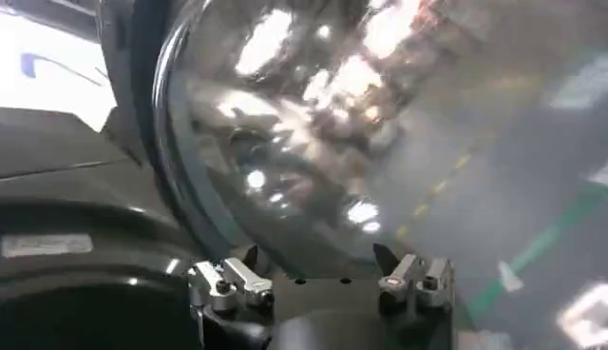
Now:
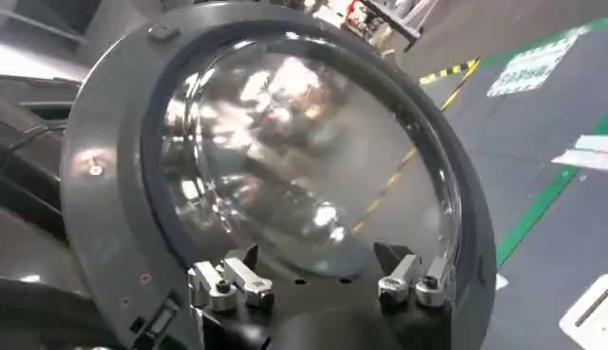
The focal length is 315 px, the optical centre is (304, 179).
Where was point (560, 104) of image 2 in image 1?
out of view
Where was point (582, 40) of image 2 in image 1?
out of view
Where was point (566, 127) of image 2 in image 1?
out of view
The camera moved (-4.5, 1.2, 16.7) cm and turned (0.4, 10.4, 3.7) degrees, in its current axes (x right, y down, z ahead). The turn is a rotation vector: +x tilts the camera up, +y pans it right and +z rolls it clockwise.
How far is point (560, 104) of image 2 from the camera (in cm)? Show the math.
In image 1: out of view, so can't triangulate
Estimated depth ≈ 96.2 cm
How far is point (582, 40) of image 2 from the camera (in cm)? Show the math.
In image 1: out of view, so can't triangulate
Estimated depth ≈ 105.6 cm
